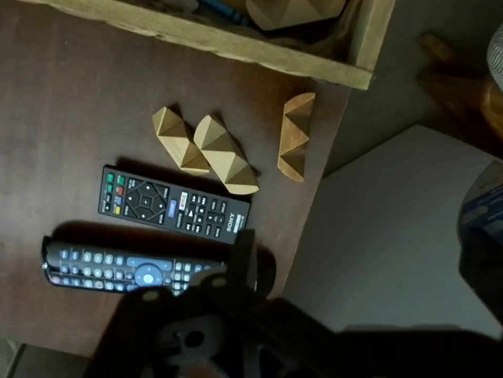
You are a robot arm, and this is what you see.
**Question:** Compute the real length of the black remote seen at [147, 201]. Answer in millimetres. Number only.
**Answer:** 129

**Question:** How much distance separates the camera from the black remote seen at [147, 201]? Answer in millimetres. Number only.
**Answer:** 338

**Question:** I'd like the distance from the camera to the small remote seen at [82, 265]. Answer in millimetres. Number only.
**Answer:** 351

